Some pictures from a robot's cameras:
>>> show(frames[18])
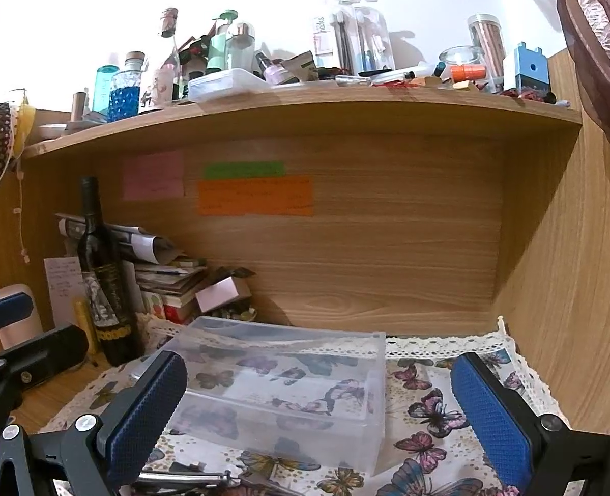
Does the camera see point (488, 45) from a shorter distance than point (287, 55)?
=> yes
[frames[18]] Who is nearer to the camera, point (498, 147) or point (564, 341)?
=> point (564, 341)
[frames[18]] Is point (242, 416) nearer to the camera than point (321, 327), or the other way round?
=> point (242, 416)
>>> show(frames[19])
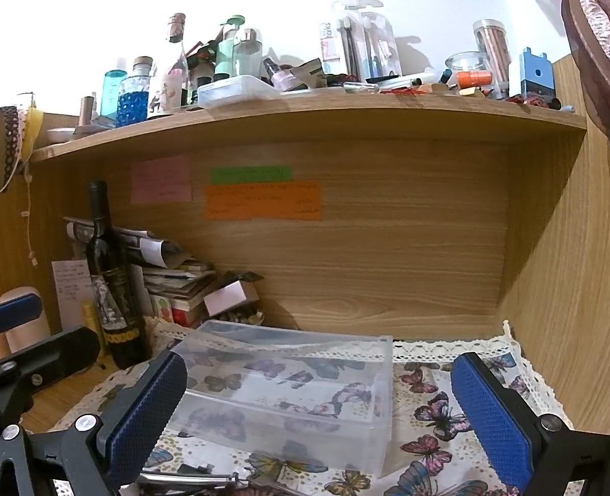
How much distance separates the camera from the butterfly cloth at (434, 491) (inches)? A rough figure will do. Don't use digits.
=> eight inches
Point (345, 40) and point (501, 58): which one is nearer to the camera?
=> point (501, 58)
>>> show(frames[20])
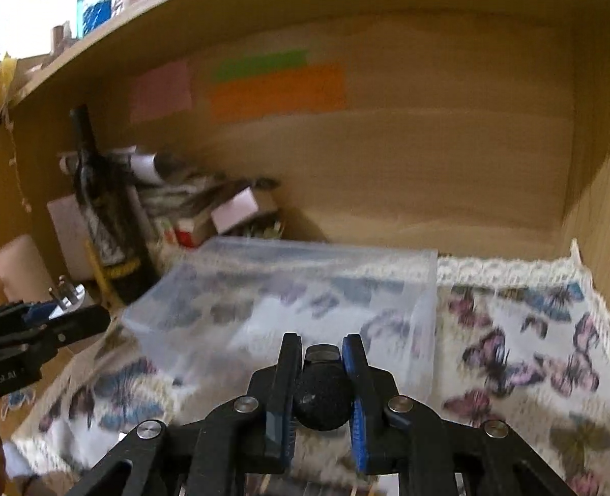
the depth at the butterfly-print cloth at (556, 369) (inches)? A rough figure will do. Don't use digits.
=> eight inches
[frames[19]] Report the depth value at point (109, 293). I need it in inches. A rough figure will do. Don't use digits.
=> sixteen inches
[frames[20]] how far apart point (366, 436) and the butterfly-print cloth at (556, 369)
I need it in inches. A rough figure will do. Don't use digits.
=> eleven inches
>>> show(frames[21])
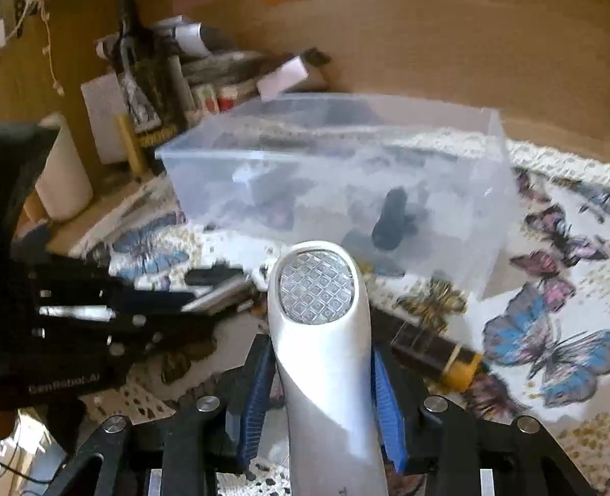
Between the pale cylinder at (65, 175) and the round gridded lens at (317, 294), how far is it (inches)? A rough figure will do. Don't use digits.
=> seventeen inches
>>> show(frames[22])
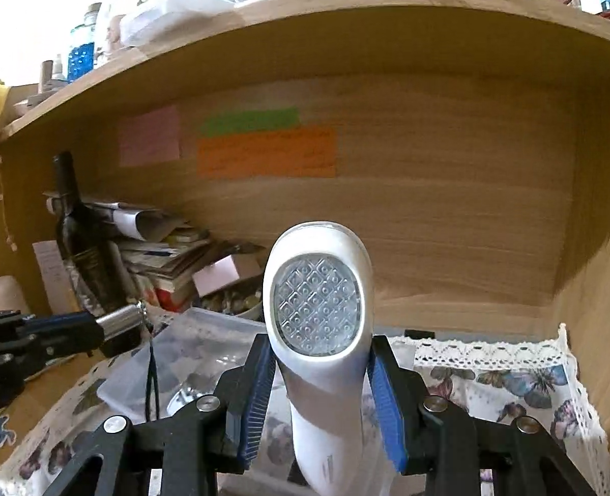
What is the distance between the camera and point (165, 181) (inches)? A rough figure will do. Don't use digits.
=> nineteen inches
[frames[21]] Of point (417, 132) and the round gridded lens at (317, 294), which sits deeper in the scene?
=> point (417, 132)
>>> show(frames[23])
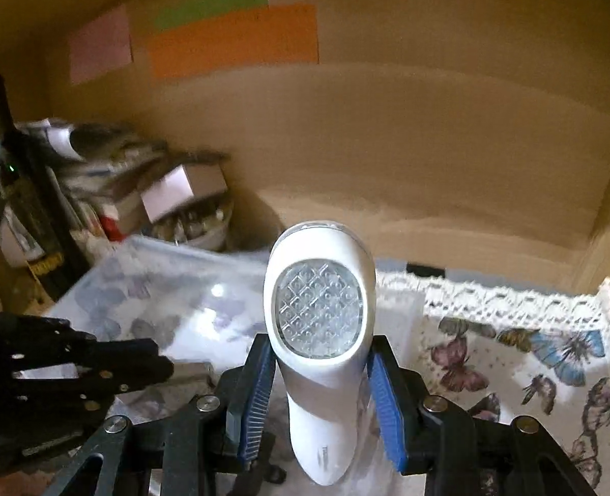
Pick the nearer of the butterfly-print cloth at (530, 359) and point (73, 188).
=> the butterfly-print cloth at (530, 359)
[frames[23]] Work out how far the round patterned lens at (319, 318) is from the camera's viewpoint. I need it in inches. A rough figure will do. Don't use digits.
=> four inches
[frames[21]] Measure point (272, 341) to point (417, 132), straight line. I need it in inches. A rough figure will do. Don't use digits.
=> eleven inches
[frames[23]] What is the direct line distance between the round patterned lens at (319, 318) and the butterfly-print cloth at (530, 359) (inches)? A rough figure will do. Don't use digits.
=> nine inches
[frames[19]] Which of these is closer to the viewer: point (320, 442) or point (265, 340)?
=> point (320, 442)
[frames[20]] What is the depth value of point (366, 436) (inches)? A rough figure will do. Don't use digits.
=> three inches
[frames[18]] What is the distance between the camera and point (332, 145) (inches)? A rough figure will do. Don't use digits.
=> nineteen inches
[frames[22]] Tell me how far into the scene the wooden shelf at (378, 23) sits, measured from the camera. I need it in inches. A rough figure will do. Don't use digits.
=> six inches
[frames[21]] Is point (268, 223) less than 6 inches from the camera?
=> no
